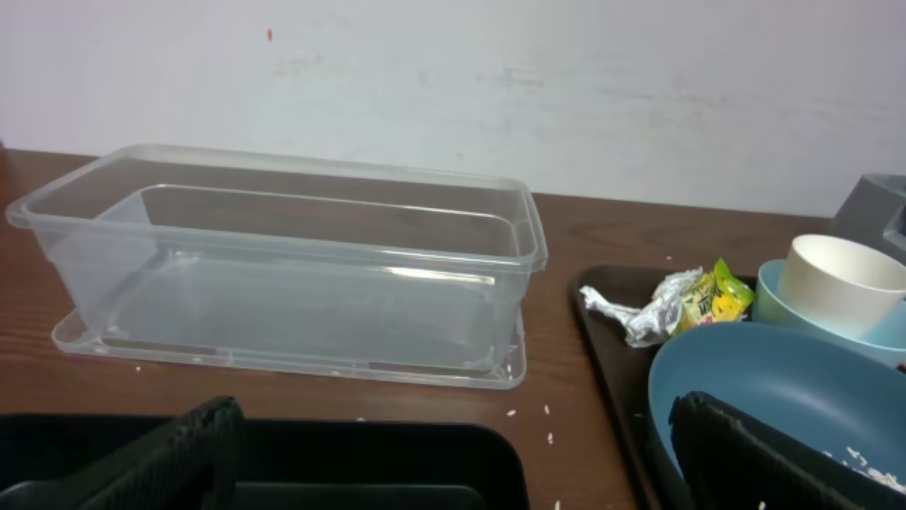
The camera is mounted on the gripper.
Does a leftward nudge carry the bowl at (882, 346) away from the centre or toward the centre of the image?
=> toward the centre
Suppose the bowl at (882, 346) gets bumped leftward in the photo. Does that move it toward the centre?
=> yes
